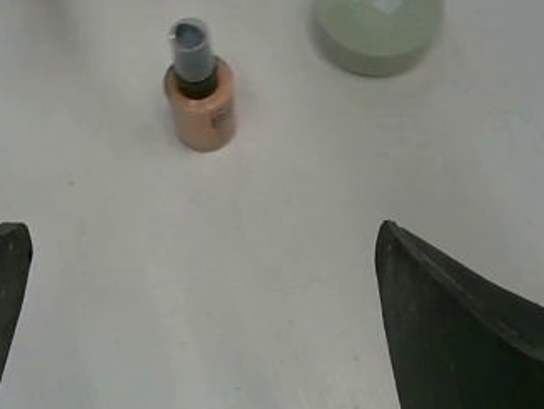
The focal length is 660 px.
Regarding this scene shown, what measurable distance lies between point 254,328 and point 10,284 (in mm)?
221

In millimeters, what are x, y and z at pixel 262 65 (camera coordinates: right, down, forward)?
(-6, -86, 402)

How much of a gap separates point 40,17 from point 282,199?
202 mm

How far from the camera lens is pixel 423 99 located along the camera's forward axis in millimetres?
395

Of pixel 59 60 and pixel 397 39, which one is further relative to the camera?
pixel 59 60

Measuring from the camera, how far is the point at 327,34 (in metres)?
0.38

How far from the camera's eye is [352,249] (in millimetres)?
363

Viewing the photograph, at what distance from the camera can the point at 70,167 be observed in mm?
378

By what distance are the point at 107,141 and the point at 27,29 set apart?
0.10 meters

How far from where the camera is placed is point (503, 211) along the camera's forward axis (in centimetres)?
37.1

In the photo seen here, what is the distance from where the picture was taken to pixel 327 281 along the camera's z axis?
0.36m

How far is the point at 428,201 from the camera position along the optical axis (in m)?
0.37

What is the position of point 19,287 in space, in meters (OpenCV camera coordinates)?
(-0.057, 0.019, 0.143)

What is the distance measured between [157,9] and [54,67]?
0.08 meters

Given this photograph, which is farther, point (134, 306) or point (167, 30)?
point (167, 30)

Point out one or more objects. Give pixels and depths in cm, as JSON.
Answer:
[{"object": "compact", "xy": [376, 10], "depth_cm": 38.2}, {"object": "bottle", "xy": [199, 92], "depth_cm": 32.8}]

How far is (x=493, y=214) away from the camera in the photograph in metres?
0.37

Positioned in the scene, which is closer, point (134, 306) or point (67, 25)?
point (134, 306)
